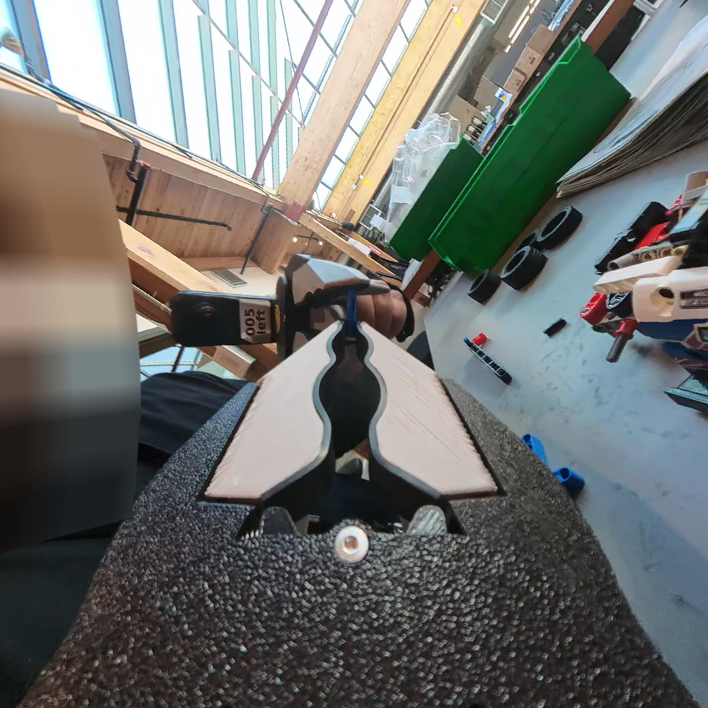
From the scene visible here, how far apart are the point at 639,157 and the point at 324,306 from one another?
0.961ft

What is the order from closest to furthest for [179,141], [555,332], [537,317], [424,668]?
[424,668], [555,332], [537,317], [179,141]

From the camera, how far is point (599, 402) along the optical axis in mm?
157

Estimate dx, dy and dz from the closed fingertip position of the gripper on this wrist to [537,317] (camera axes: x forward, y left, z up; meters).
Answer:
(0.113, -0.164, 0.019)

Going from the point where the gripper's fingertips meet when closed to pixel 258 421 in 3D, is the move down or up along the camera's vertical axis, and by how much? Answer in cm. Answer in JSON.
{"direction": "down", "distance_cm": 3.2}

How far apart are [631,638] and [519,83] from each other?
387.5 cm

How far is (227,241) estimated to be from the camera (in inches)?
192.30

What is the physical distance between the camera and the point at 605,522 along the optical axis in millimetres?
121

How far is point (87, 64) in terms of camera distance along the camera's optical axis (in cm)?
288.2

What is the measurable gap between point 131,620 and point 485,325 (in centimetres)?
38.0

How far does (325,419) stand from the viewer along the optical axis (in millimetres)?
82

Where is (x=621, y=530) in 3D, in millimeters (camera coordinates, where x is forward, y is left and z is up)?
(115, -103, -68)

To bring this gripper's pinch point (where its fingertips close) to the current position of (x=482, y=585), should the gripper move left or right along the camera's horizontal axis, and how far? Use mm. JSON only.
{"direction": "right", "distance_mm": 21}

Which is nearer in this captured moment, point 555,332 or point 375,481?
point 375,481

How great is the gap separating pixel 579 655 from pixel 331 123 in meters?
6.19

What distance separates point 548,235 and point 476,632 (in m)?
0.37

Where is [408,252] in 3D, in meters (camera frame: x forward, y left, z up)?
(0.800, -0.145, 0.273)

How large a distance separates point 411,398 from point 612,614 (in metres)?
0.06

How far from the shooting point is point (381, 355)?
10.9 centimetres

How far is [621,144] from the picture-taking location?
255mm

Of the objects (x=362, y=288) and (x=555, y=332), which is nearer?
(x=362, y=288)

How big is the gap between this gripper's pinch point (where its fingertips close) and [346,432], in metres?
0.25

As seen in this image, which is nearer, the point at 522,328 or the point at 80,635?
the point at 80,635

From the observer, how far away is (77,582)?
0.635 feet

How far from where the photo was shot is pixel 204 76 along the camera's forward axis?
167.40 inches

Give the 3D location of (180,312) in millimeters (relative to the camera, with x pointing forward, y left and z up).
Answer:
(226, 132, 31)

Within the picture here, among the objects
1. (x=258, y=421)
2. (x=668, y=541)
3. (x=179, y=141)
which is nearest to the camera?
(x=258, y=421)
